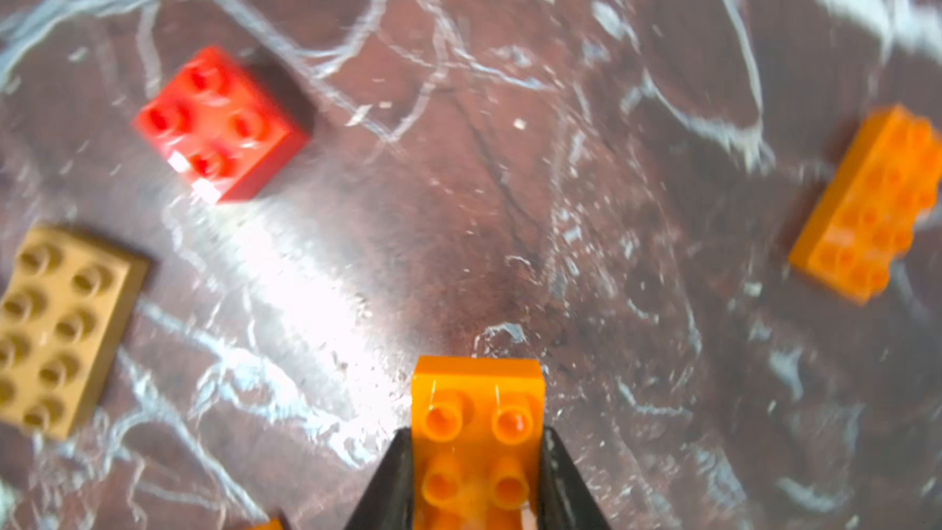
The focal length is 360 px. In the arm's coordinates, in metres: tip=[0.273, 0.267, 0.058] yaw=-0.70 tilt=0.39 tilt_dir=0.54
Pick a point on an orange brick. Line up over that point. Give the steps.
Orange brick: at (478, 391)
Going straight down, the gripper lands at: (475, 445)
Gap right in the picture ≈ 0.000 m
Gap up in the picture ≈ 0.018 m
Picture right, in the arm's axes = (cos(yaw), sin(yaw)) = (cos(-0.70), sin(-0.70)) = (0.765, -0.644)
Picture up, in the arm's axes = (-sin(yaw), cos(yaw)) = (0.644, 0.765)
Move = gap right · picture right + gap up · picture up = 0.000 · (0.765, -0.644) + 0.018 · (0.644, 0.765) = (0.012, 0.014) m
Target = tip + move = (0.273, 0.267) + (0.012, 0.014) = (0.285, 0.281) m
Length of the move = √(0.012² + 0.014²) = 0.018 m
Lined up before moving (within 0.02 m)? 0.018 < 0.02, so yes
